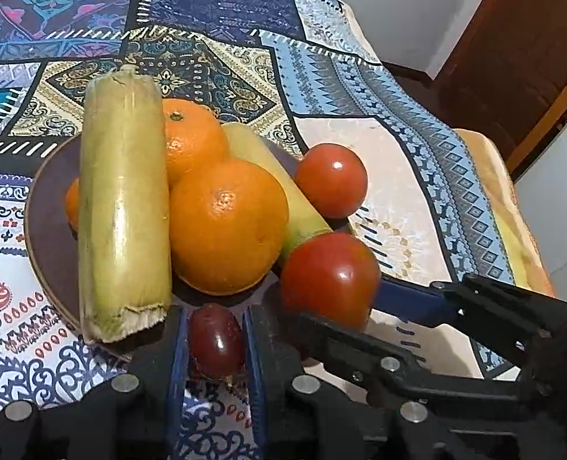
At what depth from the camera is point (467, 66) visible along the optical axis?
179.0 cm

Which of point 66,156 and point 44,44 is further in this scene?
point 44,44

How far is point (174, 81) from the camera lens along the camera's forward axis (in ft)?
0.915

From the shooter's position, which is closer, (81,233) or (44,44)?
(81,233)

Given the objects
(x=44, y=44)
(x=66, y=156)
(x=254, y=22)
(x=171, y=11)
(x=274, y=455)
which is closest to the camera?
(x=274, y=455)

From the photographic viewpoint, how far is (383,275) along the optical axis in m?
0.169

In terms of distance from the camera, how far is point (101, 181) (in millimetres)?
116

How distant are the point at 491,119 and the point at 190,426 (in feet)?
7.081

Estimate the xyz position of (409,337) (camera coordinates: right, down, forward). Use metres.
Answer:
(0.084, 0.069, 0.214)

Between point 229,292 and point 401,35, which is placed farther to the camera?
point 401,35

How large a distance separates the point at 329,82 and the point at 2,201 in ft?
1.146

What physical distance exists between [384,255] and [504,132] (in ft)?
6.363

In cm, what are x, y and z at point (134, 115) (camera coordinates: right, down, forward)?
(-5.8, -4.7, 12.7)

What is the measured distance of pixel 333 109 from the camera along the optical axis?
0.349m

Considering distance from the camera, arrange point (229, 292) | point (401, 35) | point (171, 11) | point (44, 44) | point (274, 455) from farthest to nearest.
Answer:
point (401, 35) > point (171, 11) > point (44, 44) > point (229, 292) > point (274, 455)

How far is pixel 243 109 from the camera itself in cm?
30.3

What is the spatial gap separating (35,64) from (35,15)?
9.8 centimetres

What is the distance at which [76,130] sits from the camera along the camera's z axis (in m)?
0.204

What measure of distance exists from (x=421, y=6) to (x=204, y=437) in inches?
84.51

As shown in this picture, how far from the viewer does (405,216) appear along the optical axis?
0.273 m

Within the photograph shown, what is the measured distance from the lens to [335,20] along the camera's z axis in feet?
1.555

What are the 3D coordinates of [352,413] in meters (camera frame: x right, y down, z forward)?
(0.017, 0.041, 0.071)

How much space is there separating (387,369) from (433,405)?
20 millimetres
